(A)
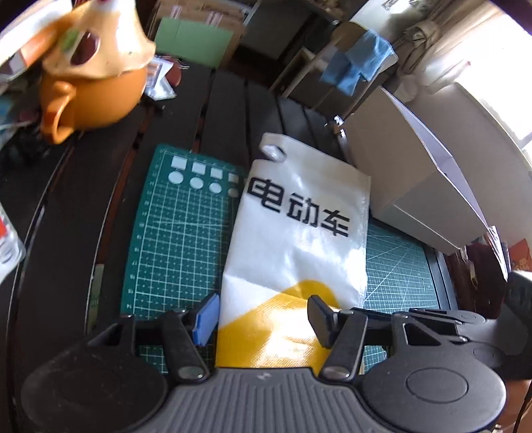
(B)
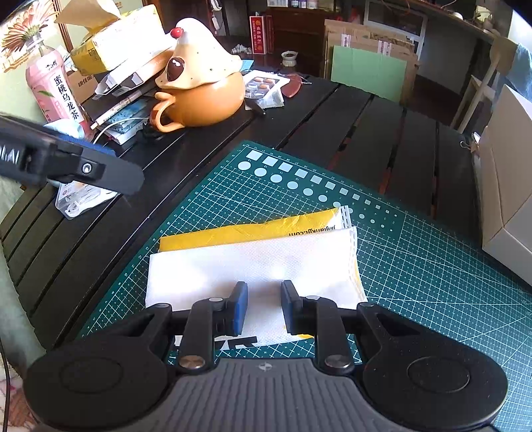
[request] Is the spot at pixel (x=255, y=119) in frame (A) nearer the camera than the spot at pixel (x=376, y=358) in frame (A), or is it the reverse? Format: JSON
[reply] {"value": "spot at pixel (x=376, y=358) in frame (A)"}
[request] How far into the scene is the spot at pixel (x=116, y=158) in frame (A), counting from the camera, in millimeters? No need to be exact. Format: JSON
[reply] {"value_mm": 177}
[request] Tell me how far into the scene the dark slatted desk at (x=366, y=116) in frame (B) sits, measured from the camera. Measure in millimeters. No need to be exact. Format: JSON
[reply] {"value_mm": 301}
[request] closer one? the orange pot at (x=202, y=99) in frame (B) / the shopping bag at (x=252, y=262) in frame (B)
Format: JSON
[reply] {"value": "shopping bag"}
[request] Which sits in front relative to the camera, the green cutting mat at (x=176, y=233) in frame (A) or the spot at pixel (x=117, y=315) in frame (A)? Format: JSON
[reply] {"value": "spot at pixel (x=117, y=315) in frame (A)"}
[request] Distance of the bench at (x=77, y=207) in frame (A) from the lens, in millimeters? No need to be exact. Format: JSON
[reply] {"value_mm": 143}
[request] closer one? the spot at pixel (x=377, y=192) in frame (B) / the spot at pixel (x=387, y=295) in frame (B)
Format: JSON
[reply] {"value": "spot at pixel (x=387, y=295) in frame (B)"}
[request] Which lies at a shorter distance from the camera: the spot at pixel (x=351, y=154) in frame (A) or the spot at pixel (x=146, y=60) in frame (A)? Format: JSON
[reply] {"value": "spot at pixel (x=146, y=60) in frame (A)"}
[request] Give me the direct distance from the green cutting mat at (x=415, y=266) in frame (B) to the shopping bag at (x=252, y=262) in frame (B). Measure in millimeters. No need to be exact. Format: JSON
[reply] {"value_mm": 134}
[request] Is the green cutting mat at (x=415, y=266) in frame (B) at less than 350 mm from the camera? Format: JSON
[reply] {"value": true}
